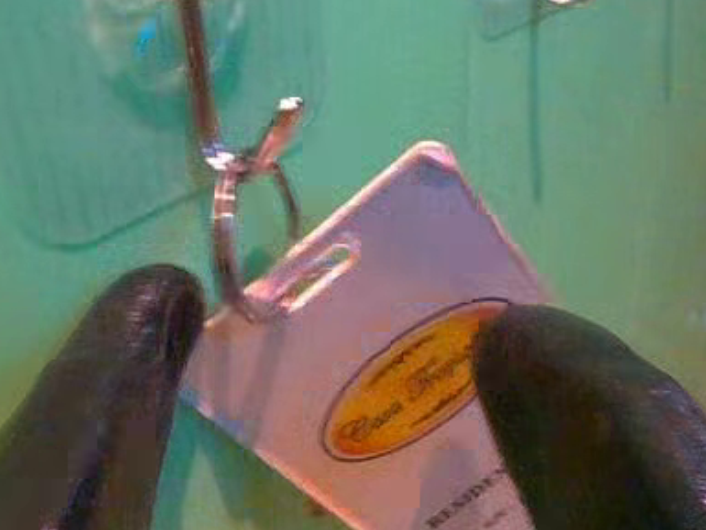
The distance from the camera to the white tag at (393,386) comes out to 129 mm.
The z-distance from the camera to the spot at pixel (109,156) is 89 mm.
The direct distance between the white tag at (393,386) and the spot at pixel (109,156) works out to 64 mm.
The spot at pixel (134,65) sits 89 mm from the camera.
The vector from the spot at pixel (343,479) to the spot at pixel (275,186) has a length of 53 mm.
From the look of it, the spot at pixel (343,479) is 129 mm from the camera.
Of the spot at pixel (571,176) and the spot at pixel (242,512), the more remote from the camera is the spot at pixel (571,176).
